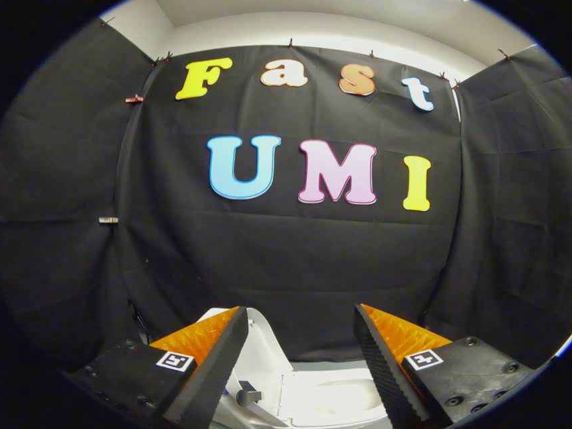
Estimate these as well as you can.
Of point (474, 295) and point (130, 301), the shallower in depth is point (474, 295).
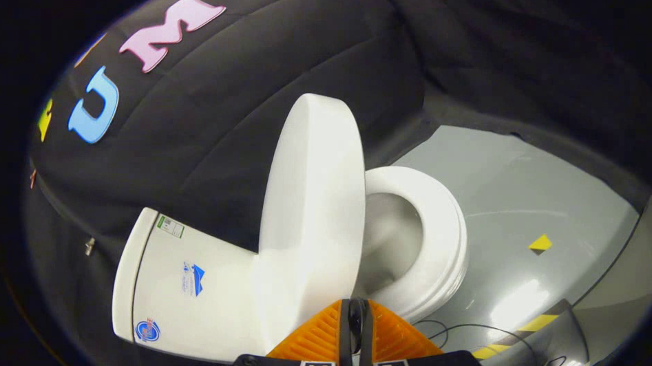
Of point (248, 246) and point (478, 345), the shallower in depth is point (478, 345).
